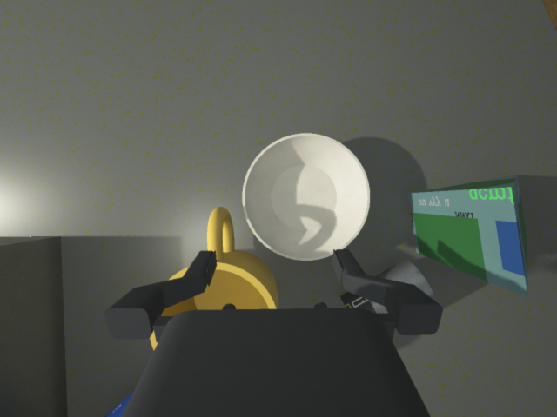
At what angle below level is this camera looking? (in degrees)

88

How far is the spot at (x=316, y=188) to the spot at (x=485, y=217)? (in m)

0.11

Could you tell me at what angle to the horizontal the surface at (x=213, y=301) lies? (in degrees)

0

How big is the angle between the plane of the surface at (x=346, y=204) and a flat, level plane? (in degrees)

45

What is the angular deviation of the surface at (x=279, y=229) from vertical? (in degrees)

46

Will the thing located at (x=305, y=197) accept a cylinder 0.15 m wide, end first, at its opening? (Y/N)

N

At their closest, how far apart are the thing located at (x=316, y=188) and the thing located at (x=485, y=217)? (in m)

0.04

